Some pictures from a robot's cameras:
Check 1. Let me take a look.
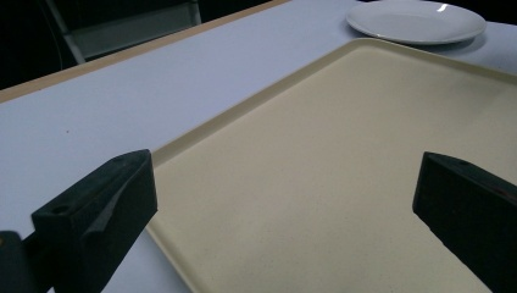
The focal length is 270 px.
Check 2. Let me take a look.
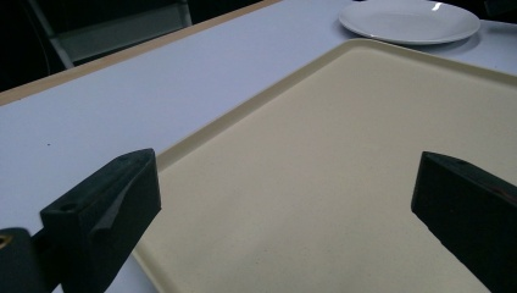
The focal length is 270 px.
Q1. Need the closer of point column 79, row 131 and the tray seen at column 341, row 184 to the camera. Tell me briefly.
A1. Closer: the tray seen at column 341, row 184

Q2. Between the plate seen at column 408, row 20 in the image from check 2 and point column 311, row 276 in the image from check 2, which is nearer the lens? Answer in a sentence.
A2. The nearer one is point column 311, row 276 in the image from check 2.

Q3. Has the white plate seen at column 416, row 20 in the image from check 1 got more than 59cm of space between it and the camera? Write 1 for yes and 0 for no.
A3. 0

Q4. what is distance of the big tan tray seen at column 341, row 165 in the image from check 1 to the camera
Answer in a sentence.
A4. I'd estimate 22.6cm.

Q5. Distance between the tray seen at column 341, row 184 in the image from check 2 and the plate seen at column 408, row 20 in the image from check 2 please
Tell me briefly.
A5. Roughly 37.9cm.

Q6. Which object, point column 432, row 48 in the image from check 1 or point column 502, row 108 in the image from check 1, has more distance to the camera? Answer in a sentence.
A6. I'd go with point column 432, row 48 in the image from check 1.

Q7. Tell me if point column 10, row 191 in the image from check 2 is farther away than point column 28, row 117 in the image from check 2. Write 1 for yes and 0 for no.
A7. 0

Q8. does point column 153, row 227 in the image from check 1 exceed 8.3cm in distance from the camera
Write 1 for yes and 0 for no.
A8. 1

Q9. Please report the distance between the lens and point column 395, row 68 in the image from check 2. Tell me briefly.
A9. About 32.9cm from the camera.

